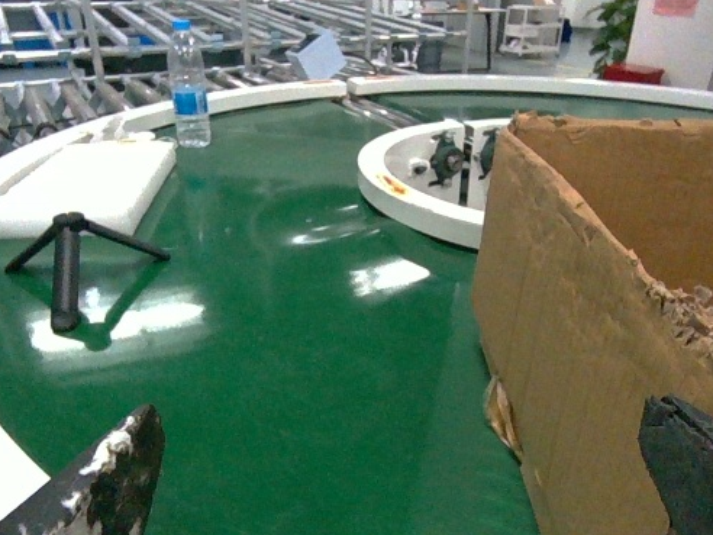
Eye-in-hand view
(1) my fingertips and the conveyor at pixel <287, 364>, less than 88cm apart? Return JSON.
Solution: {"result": true}
